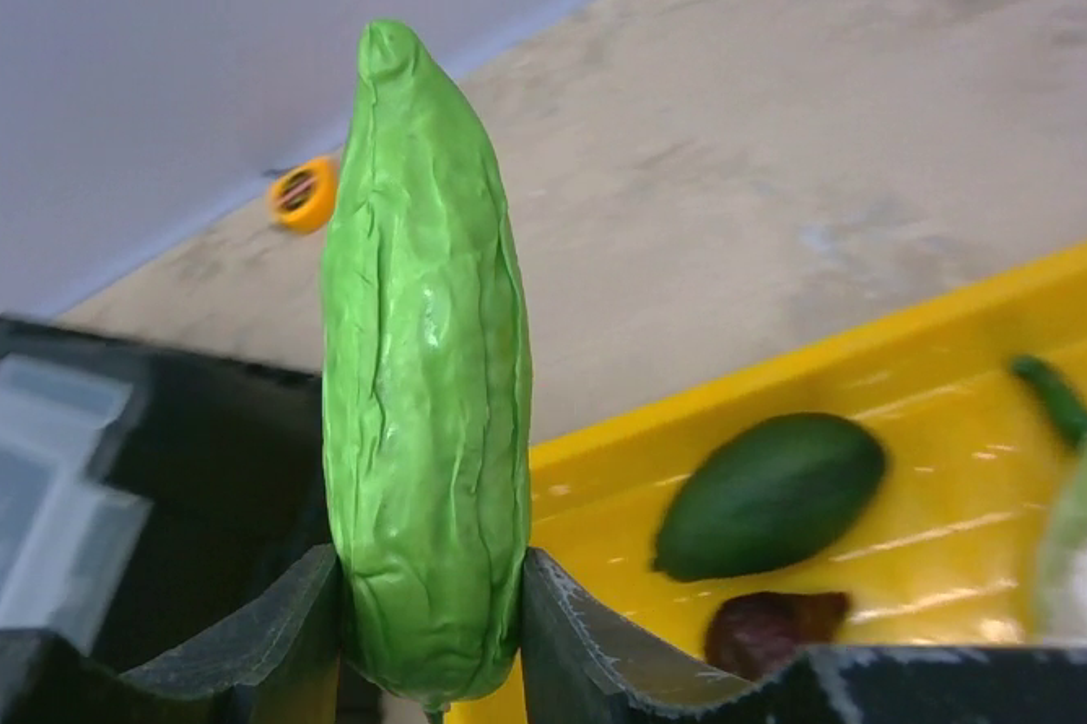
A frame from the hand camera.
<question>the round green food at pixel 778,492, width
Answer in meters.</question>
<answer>0.054</answer>
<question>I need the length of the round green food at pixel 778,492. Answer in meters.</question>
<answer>0.100</answer>
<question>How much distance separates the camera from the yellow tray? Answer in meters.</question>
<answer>0.280</answer>
